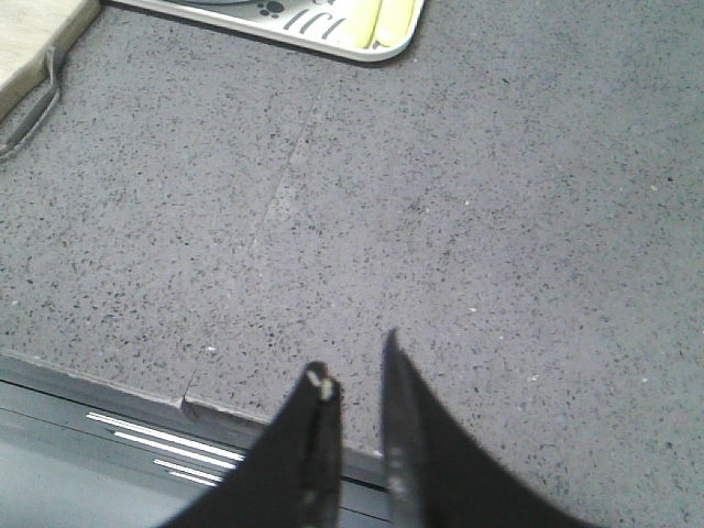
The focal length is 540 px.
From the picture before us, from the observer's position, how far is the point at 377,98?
0.372 metres

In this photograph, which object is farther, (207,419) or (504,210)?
(504,210)

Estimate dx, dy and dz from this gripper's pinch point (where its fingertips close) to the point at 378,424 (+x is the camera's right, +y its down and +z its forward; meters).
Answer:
(0.012, 0.051, 0.144)

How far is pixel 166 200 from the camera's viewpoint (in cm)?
31.9

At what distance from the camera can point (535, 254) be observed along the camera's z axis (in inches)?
12.40

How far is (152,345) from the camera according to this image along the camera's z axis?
0.897 ft

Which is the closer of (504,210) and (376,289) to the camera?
(376,289)

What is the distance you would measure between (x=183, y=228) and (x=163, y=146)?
63 millimetres

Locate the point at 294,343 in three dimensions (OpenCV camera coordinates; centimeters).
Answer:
(-2.8, 4.8, 27.8)

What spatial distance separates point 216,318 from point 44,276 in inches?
3.73

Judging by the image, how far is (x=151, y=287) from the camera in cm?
29.0

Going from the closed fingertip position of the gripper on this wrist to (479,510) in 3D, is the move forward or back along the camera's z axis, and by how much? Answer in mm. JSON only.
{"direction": "back", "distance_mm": 54}

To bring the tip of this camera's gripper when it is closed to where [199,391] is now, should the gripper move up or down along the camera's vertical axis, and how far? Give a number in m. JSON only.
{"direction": "down", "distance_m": 0.036}

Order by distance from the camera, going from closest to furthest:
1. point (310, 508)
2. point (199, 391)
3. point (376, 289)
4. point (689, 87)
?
point (310, 508), point (199, 391), point (376, 289), point (689, 87)

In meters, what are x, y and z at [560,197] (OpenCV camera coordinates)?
(0.131, -0.033, 0.337)

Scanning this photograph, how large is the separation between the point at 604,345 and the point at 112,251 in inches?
10.61

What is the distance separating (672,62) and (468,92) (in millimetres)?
165

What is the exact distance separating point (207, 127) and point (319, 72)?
0.295 ft

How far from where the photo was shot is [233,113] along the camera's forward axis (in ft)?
1.168

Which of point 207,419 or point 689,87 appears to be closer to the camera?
point 207,419

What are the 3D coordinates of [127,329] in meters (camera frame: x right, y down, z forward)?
(-0.113, 0.040, 0.277)

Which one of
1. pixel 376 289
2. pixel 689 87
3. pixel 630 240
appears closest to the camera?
pixel 376 289

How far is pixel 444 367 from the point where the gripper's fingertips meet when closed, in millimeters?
169

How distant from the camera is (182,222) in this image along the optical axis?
12.26 inches

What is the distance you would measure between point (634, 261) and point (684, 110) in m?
0.142

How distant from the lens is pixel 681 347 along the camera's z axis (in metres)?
0.290

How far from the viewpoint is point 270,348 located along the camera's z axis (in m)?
0.276
